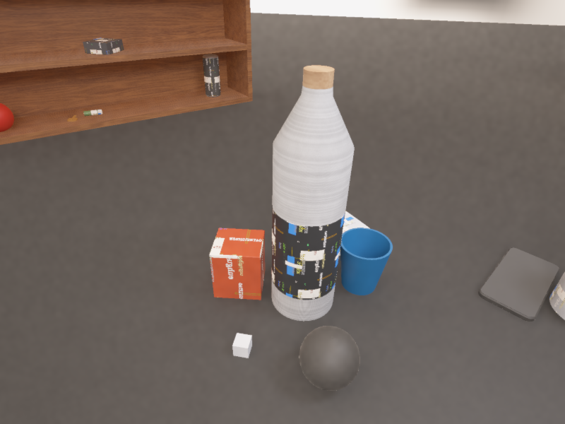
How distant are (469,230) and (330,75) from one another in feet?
1.54

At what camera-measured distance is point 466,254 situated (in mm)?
612

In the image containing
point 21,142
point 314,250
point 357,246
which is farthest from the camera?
point 21,142

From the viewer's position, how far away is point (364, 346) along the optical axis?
1.493 feet

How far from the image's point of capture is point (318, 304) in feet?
1.55

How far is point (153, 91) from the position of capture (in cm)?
125.2

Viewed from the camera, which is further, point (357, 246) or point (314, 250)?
point (357, 246)

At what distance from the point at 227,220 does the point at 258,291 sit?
0.21 m

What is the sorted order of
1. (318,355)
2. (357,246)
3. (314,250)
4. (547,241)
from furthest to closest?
1. (547,241)
2. (357,246)
3. (314,250)
4. (318,355)

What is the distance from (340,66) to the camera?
184.0 centimetres

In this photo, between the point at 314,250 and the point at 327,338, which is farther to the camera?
the point at 314,250

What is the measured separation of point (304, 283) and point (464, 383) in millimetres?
213

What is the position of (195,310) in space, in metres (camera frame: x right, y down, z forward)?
(-0.119, 0.134, 0.497)

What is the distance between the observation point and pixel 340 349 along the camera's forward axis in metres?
0.38

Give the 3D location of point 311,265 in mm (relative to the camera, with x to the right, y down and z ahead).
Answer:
(35, 63, 433)

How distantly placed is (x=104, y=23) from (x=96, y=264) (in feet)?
2.80

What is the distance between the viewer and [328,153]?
0.36m

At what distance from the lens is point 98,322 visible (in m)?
0.48

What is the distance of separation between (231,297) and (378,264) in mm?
209

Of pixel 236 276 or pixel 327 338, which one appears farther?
pixel 236 276

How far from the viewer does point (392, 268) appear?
0.58 metres

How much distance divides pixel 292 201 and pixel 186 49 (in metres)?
0.92

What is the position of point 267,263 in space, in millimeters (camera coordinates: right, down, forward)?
(-24, 82, 582)
